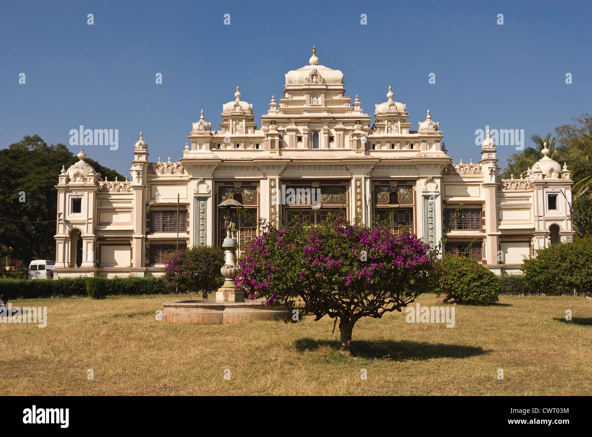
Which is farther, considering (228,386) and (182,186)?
(182,186)

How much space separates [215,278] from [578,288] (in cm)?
1823

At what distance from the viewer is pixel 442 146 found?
44188 millimetres

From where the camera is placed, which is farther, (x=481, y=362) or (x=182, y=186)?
(x=182, y=186)

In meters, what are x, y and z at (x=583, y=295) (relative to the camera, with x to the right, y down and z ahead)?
(18.83, 5.05, 35.25)

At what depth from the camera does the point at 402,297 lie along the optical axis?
52.9ft

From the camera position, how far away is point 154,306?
26594 mm

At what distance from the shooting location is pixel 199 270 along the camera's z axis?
29750 millimetres

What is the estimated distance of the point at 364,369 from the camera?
12.7 m

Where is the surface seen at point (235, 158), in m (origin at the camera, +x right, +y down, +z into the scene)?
(-4.86, -4.79, 43.03)

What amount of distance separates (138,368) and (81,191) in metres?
33.2

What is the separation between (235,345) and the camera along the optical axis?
1614 cm

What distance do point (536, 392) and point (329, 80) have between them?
3846 cm

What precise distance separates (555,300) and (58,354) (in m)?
27.8

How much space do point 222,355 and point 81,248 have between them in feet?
157

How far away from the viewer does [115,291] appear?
119 feet

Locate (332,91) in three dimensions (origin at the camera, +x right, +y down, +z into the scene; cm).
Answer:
(311, -1080, 4566)

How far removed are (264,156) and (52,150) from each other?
121ft

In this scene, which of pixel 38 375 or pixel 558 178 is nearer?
pixel 38 375

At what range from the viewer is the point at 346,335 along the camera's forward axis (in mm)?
15438

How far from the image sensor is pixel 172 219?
4331cm
